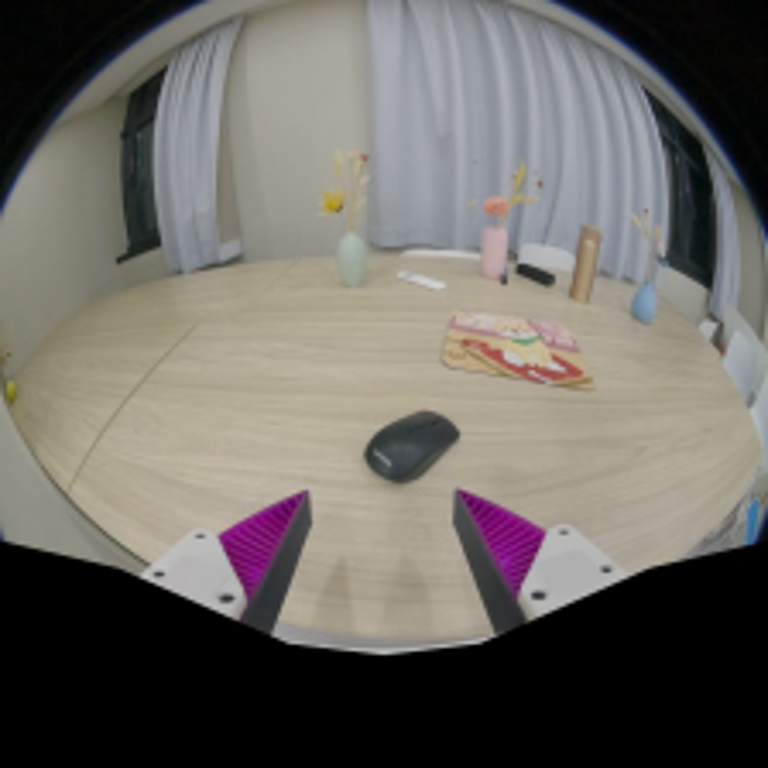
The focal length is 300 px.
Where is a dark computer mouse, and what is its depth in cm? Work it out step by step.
Location: (409, 447)
Edges: (391, 425), (430, 464)
Size in pixels = sqrt((430 - 391)^2 + (464 - 425)^2) = 55 px
True size: about 5.5 cm
Depth = focal length * true size / size in pixels = 300 * 5.5 / 55 = 30.0 cm
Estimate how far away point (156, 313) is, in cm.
68.7
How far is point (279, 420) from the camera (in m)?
0.356
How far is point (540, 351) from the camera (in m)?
0.466
